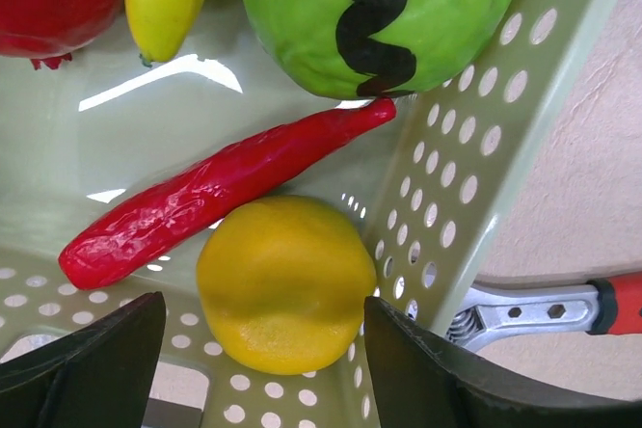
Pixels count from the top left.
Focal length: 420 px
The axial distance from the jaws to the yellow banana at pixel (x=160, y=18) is 0.047 meters.
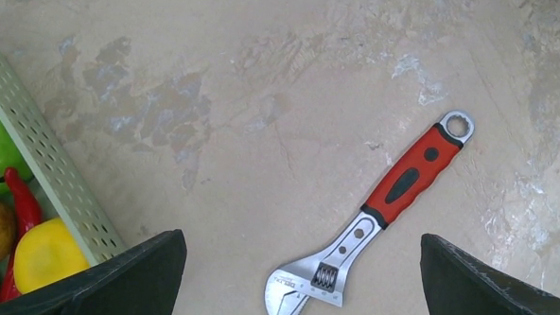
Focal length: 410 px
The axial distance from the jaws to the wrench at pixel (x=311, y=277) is 0.087 meters.
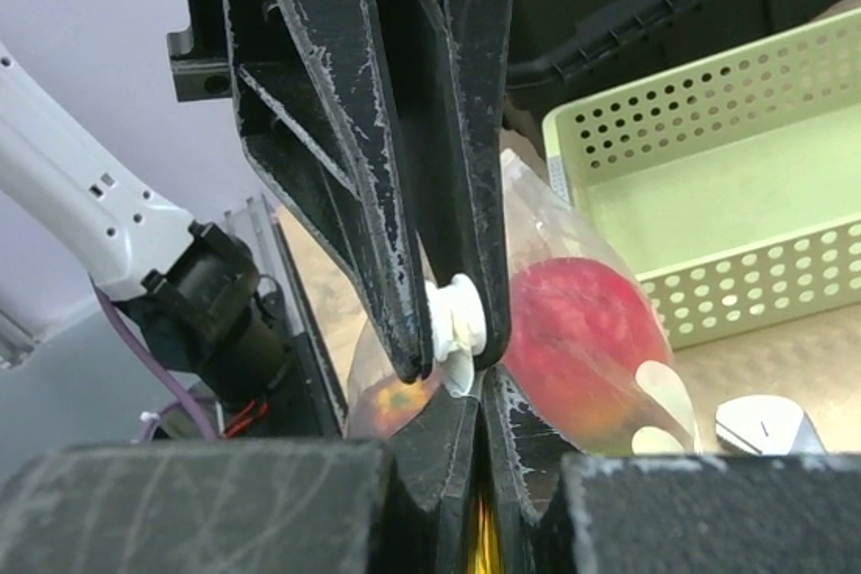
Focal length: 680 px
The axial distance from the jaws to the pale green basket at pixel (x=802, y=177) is 0.308 meters.
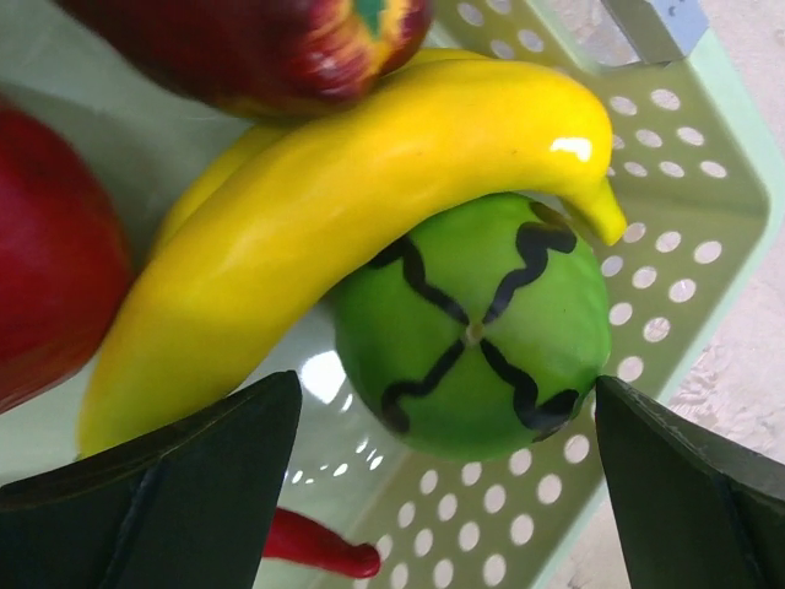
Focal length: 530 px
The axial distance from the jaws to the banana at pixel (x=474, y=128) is 0.023 meters.
